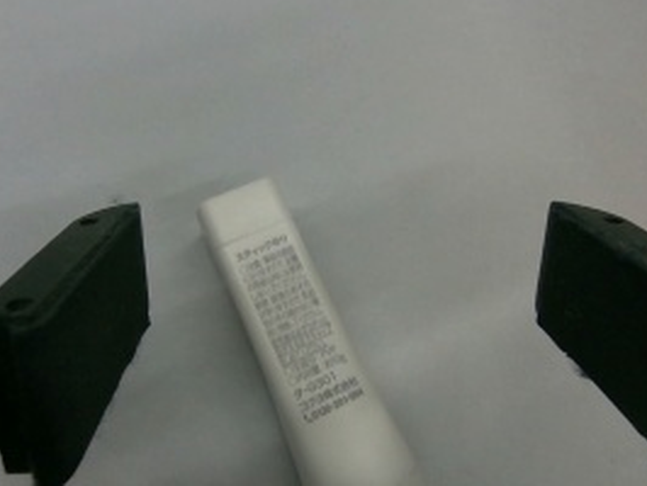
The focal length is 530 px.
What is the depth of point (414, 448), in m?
0.12
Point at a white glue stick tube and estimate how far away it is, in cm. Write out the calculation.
Location: (349, 450)
Opposite edges: (260, 362), (342, 331)
Apparent size = sqrt((342 - 260)^2 + (362 - 331)^2) = 88 px
Physical size ≈ 1.8 cm
Distance = focal length * physical size / apparent size = 530 * 1.8 / 88 = 10.8 cm
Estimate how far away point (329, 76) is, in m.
0.16
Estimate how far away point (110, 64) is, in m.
0.15
